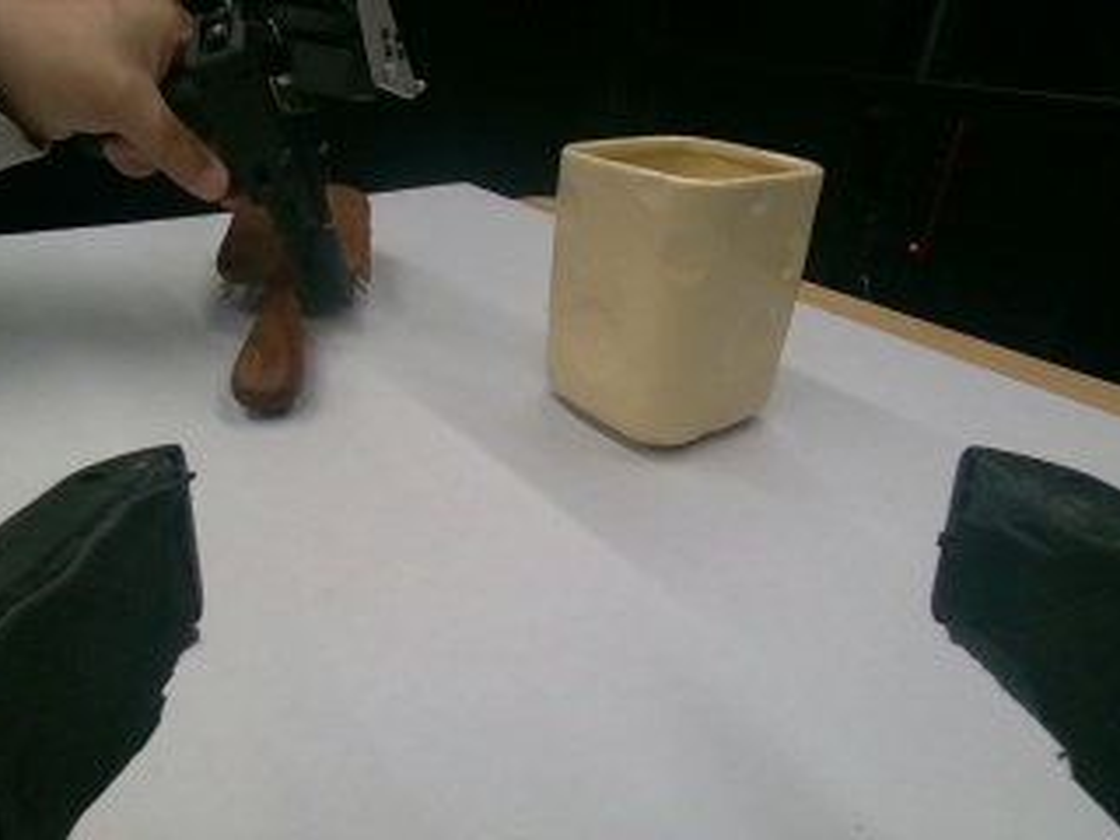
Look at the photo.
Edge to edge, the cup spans 4 inches.
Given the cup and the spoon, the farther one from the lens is the spoon.
